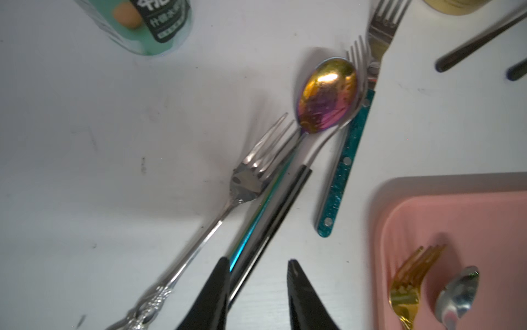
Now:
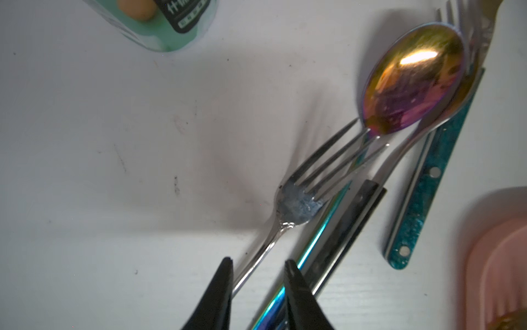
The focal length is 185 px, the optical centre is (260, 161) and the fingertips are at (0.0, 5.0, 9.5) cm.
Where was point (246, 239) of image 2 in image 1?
[203, 214]
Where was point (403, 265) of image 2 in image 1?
[328, 233]
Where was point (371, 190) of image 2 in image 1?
[301, 170]
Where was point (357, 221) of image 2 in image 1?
[291, 195]
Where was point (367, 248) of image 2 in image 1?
[302, 221]
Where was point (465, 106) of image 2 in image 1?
[364, 115]
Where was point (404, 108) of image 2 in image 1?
[322, 112]
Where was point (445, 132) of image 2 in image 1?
[352, 132]
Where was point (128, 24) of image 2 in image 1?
[117, 29]
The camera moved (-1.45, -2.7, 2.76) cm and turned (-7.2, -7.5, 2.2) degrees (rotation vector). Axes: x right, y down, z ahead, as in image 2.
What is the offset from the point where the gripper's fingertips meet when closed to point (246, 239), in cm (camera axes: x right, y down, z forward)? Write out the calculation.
Same point in image 1: (203, 214)
Lens distortion: small
Without the rotation = (203, 214) rotated by (7.2, 7.5, -2.2) degrees = (231, 190)
Parallax in y = 190 - 239 = -49 px
Pixels from centre = 190 - 161 = 29 px
Depth = (focal length * move down - pixels from centre * move ahead) / parallax = (185 * (-2.7) - 29 * 2.76) / (-49) = (-499.5 - 80.04) / (-49) = -579.54 / (-49) = 11.8 cm
Right of the camera ≈ -0.9 cm
Down from the camera ≈ 4.7 cm
From the fingertips = (right, down, depth) - fingertips = (-0.9, 4.7, 11.8) - (0.0, 5.0, 9.5) = (-0.9, -0.3, 2.3) cm
Would the fingertips close on that exact spot? no
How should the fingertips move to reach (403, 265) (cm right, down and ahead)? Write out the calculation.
Same point in image 1: (328, 233)
Lens distortion: small
Without the rotation = (328, 233) rotated by (7.2, 7.5, -2.2) degrees = (356, 208)
Parallax in y = 208 - 265 = -57 px
Pixels from centre = 208 - 161 = 47 px
Depth = (focal length * move down - pixels from centre * move ahead) / parallax = (185 * (-2.7) - 47 * 2.76) / (-57) = (-499.5 - 129.72) / (-57) = -629.22 / (-57) = 11.0 cm
Right of the camera ≈ 8.5 cm
Down from the camera ≈ 5.8 cm
From the fingertips = (right, down, depth) - fingertips = (8.5, 5.8, 11.0) - (0.0, 5.0, 9.5) = (8.5, 0.8, 1.5) cm
Would the fingertips close on that exact spot? no
